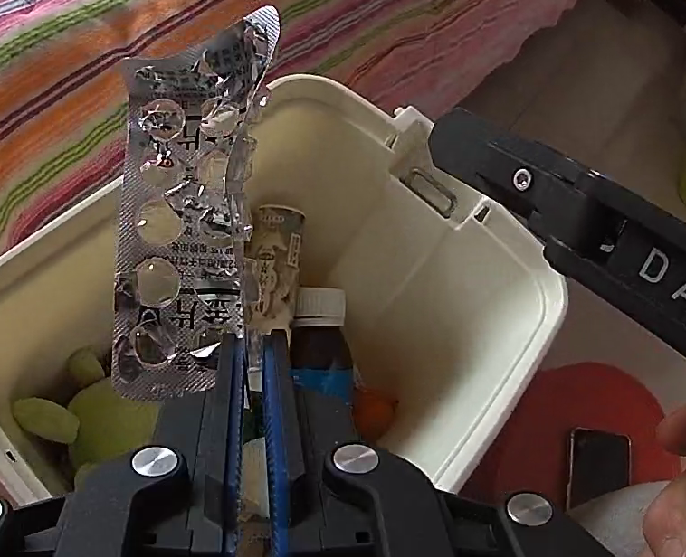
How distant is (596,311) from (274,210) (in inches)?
33.29

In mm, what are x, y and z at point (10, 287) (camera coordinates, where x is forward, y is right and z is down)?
(172, -116, 5)

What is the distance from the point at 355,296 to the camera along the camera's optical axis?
1.088 feet

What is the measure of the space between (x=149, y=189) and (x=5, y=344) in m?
0.114

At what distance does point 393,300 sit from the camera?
1.046 feet

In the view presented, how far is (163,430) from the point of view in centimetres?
8.8

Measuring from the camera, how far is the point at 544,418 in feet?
1.547

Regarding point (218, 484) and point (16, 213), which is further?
point (16, 213)

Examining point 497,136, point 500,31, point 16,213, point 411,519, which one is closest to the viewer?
point 411,519

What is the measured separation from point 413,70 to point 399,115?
356 mm

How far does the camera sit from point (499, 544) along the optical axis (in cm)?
7.0

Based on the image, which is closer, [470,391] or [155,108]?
[155,108]

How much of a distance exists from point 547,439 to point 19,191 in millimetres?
449

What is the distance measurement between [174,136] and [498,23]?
2.461ft

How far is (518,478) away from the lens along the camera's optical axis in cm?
43.7

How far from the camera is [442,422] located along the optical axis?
26.3cm

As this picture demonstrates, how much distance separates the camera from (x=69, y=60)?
0.232m

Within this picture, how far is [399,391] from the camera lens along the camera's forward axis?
1.108 feet

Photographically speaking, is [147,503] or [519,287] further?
[519,287]

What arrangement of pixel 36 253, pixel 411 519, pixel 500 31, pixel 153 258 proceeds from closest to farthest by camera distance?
pixel 411 519 → pixel 153 258 → pixel 36 253 → pixel 500 31

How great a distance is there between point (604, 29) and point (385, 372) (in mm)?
1587

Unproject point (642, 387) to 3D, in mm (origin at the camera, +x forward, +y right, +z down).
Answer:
(508, 310, 117)

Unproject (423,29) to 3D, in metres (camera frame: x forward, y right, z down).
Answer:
(0.526, 0.090, -0.250)
